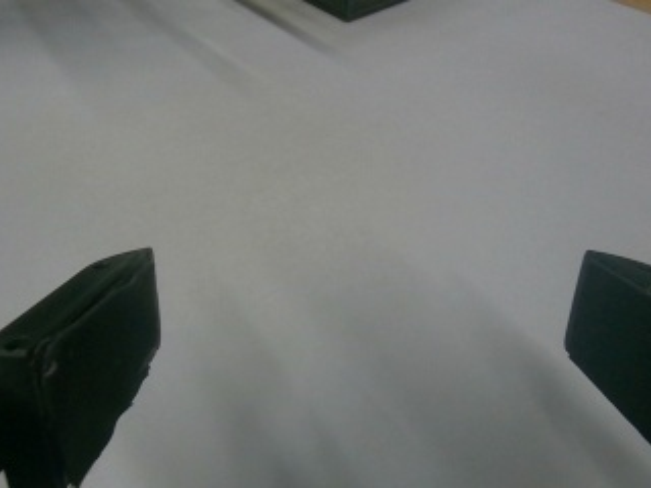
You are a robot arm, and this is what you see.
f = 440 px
[request] Please tell me the depth of the spot at <582, 116> as seen from the camera.
[reply] The camera depth at the spot at <582, 116> is 24.8 cm.
[request] Under 50 cm from the camera, the spot at <78, 90>?
[reply] Yes.
[request] From the camera, how far is the spot at <401, 102>?
[reply] The picture puts the spot at <401, 102> at a depth of 25.5 cm.
[request] If you stretched a string from the spot at <151, 96> straight to the spot at <623, 163>, how long would it be?
[reply] In the real scene, the spot at <151, 96> and the spot at <623, 163> are separated by 25.8 cm, point to point.
[request] Estimate how far the spot at <346, 112> lies from the spot at <401, 102> in the physical scene.
[reply] The vector from the spot at <401, 102> to the spot at <346, 112> has a length of 3.4 cm.
[request] does the spot at <623, 163> sit closer to the lens than the spot at <151, 96> does
[reply] Yes.
[request] How far off is the spot at <346, 112> from whoever took this picture?
[reply] The camera is separated from the spot at <346, 112> by 24.8 cm.
[request] Estimate the camera's range to the spot at <287, 112>.
[reply] In this image, the depth of the spot at <287, 112> is roughly 24.8 cm.
